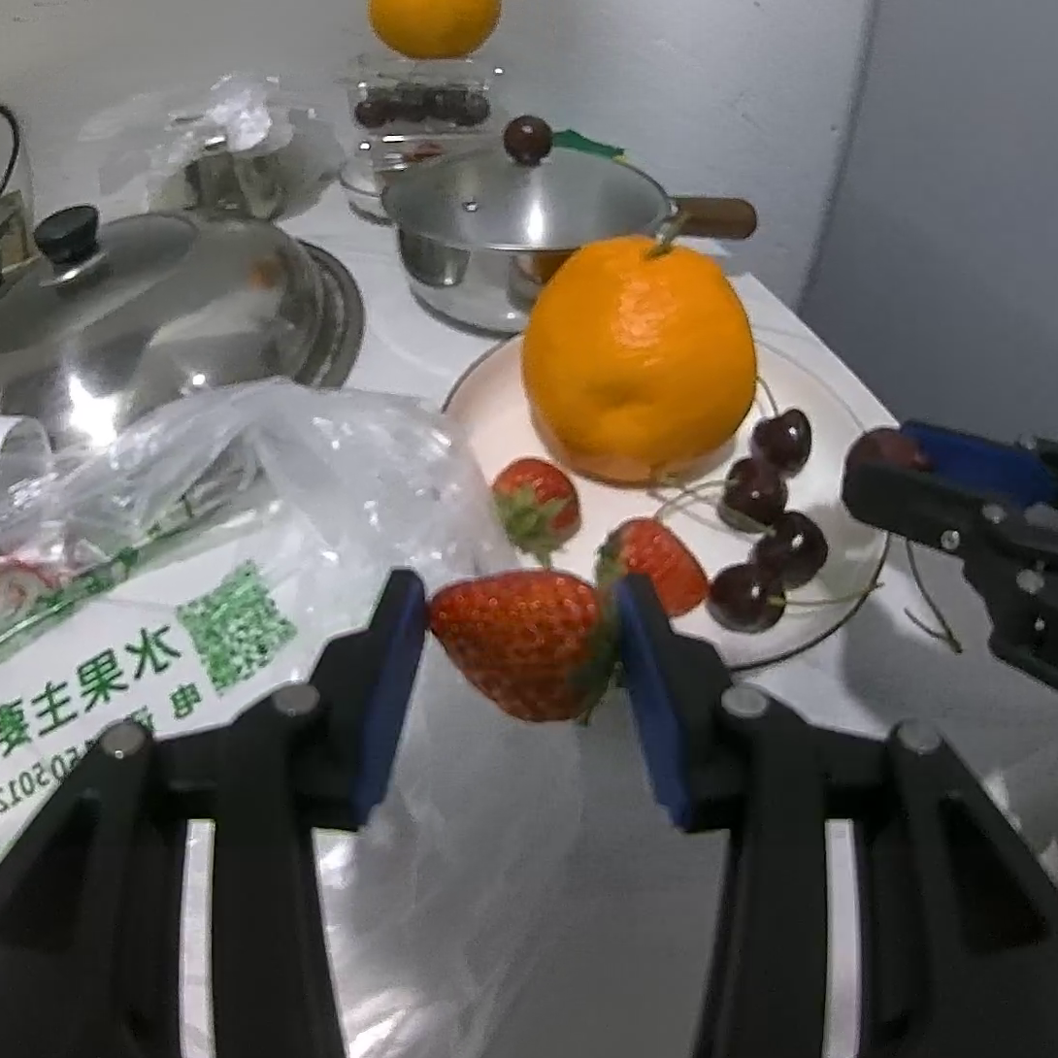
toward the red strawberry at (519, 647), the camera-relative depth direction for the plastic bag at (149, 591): closer
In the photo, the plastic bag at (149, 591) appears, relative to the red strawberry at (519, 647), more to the left.
